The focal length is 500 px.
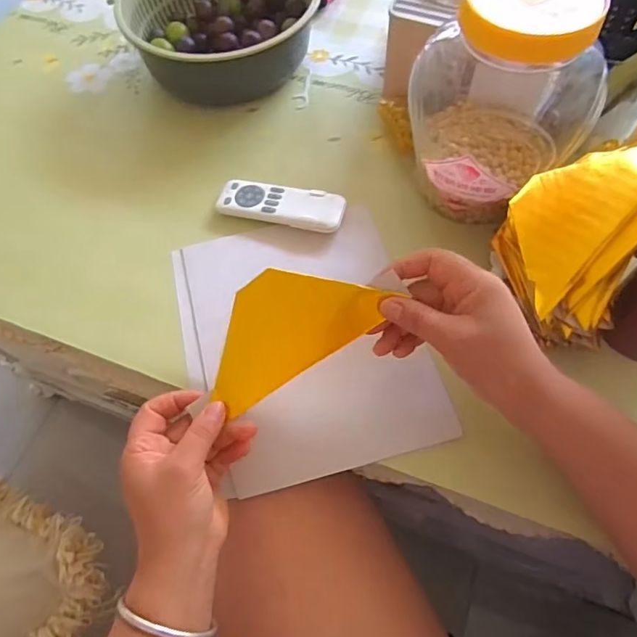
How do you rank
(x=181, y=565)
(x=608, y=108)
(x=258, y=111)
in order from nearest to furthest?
1. (x=181, y=565)
2. (x=608, y=108)
3. (x=258, y=111)

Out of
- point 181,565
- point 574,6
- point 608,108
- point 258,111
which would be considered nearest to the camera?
point 181,565

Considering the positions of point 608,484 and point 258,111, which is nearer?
point 608,484

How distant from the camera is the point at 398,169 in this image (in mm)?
541

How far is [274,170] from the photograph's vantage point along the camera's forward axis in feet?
1.817

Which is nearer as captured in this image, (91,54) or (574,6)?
(574,6)

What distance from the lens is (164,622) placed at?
0.312 metres

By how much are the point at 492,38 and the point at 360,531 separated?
389 millimetres

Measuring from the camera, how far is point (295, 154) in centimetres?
56.1

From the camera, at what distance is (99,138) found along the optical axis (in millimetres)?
567

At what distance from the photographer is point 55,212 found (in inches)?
20.34

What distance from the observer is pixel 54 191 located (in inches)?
20.61

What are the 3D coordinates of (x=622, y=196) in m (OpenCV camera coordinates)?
(0.221, -0.089, 0.378)

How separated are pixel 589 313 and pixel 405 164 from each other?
0.251m

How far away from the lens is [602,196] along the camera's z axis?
38.7 centimetres

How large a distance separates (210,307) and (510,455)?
0.284 metres

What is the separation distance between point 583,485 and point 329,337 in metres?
0.197

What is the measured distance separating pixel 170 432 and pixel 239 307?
0.112 m

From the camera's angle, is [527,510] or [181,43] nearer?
[527,510]

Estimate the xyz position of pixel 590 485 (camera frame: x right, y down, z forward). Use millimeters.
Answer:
(175, 108, 329)

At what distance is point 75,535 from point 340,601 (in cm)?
32.1

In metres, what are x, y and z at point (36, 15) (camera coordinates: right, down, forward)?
(-0.392, -0.420, 0.697)

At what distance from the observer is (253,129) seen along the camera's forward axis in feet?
1.910
